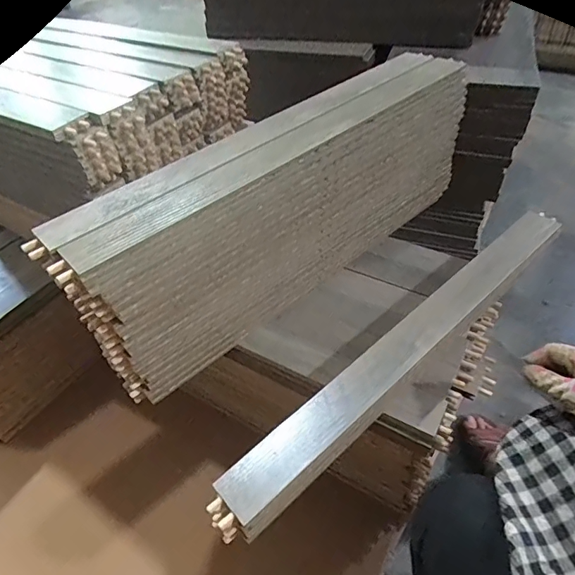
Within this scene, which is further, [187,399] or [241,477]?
[187,399]

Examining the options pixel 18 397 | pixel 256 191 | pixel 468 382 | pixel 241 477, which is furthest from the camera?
pixel 18 397

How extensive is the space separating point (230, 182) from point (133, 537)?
593mm

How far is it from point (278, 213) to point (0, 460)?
2.290 ft

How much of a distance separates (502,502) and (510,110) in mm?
609

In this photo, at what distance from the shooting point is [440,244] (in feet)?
3.291

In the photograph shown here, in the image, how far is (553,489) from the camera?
0.451 meters

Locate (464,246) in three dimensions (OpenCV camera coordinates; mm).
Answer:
(397, -91, 995)

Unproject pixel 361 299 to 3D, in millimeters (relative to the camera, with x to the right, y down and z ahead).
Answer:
(119, 19, 713)

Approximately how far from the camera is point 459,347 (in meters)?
0.634

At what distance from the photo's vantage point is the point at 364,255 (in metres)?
0.770

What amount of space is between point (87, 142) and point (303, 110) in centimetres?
28.8

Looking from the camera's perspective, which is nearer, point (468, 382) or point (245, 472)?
point (245, 472)

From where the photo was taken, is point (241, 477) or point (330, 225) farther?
point (330, 225)

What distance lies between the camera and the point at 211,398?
33.52 inches

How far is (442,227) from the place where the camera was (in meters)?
0.966

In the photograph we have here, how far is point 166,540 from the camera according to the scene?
70.5 cm

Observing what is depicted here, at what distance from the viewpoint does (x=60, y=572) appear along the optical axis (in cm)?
67.6

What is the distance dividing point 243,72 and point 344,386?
0.512 meters

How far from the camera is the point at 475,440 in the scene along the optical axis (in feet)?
2.876

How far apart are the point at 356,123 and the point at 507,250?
30.8cm

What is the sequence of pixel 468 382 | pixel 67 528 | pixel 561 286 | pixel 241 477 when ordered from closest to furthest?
pixel 241 477 → pixel 468 382 → pixel 67 528 → pixel 561 286

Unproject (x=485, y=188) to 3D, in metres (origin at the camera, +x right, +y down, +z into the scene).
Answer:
(0.382, -0.191, 0.856)
